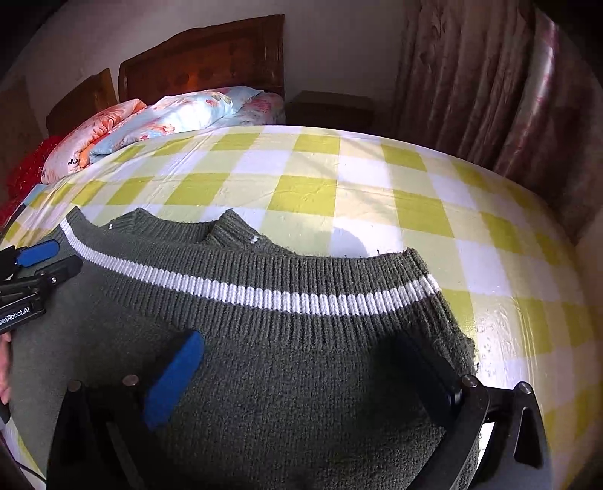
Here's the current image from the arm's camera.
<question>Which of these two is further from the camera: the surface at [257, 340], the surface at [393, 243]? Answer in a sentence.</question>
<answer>The more distant is the surface at [393, 243].</answer>
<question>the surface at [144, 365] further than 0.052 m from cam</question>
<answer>Yes.</answer>
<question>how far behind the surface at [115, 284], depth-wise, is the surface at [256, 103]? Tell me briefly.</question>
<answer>Around 0.922 m, I think.</answer>
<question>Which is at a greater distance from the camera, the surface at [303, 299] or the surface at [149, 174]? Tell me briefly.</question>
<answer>the surface at [149, 174]</answer>
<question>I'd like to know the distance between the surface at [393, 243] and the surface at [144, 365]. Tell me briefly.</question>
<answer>0.185 m</answer>
